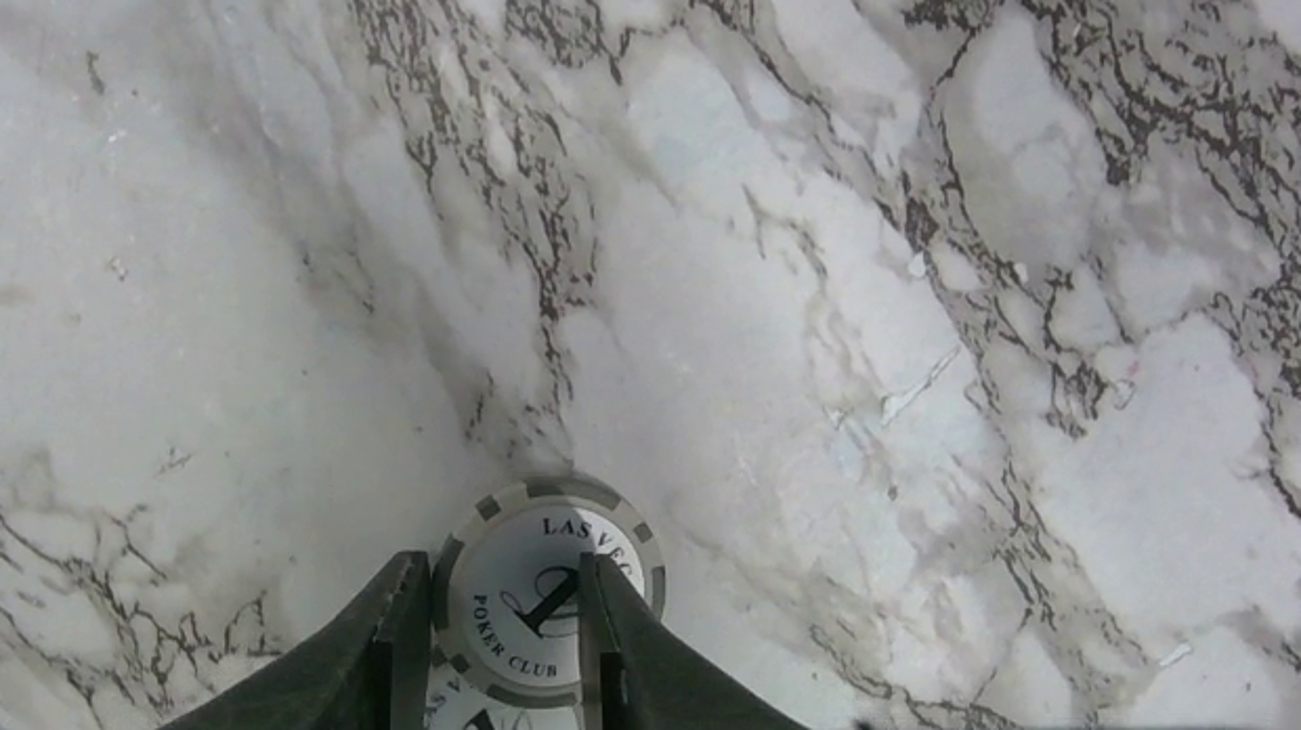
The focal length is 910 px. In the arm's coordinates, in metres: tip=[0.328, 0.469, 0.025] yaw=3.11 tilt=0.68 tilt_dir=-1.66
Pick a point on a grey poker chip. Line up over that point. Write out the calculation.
Grey poker chip: pixel (552, 519)
Where the gripper would land: (510, 567)
Offset right in the image ≈ 0.007 m
Offset up in the image ≈ 0.007 m
Image right, in the arm's axes = (cos(yaw), sin(yaw)) = (cos(3.11), sin(3.11)) = (-1.000, 0.032)
Image up, in the arm's axes = (-sin(yaw), cos(yaw)) = (-0.032, -1.000)
Move = offset right × image right + offset up × image up = 0.007 × (-1.000, 0.032) + 0.007 × (-0.032, -1.000) = (-0.007, -0.007) m
Target = tip + move = (0.328, 0.469) + (-0.007, -0.007) = (0.321, 0.462) m
Length of the move = √((-0.007)² + (-0.007)²) = 0.010 m
Lined up before the move (within 0.02 m)? 0.010 < 0.02, so yes
